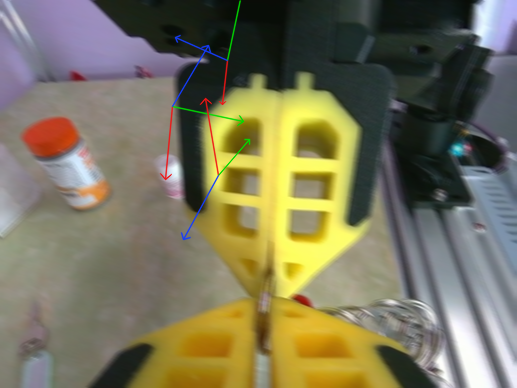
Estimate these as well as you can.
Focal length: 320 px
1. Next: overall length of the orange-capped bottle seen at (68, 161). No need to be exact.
around 11 centimeters
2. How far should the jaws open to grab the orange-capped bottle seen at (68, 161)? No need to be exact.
around 5 centimeters
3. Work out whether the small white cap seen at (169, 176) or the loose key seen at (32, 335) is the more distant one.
the small white cap
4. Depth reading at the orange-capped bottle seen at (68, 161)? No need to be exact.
around 35 centimeters
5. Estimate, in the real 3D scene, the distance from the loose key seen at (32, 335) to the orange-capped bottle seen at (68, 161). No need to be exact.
around 18 centimeters
